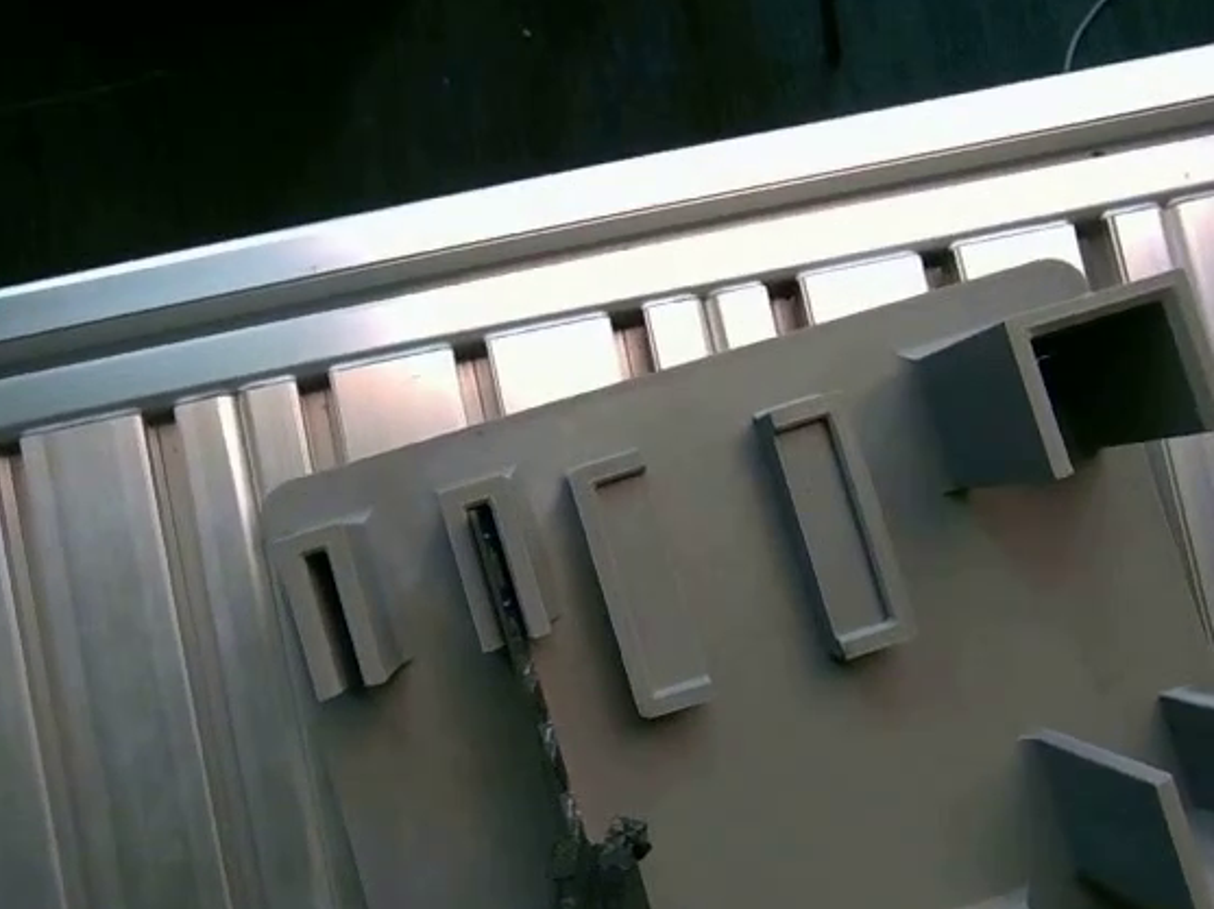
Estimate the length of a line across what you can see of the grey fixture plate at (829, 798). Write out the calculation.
Actual size ≈ 20.9 cm
Edge pixels: (339, 795), (1175, 548)
Apparent size = √((1175 - 339)² + (795 - 548)²) = 872 px
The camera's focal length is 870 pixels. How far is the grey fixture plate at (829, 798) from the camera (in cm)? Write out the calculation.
Distance from the camera = focal length × actual size / apparent size = 870 × 20.9 / 872 = 20.9 cm
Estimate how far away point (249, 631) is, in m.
0.209
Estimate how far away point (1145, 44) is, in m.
1.077
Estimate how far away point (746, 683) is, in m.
0.204
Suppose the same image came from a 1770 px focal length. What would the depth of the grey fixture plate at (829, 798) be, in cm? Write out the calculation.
Distance from the camera = focal length × actual size / apparent size = 1770 × 20.9 / 872 = 42.4 cm
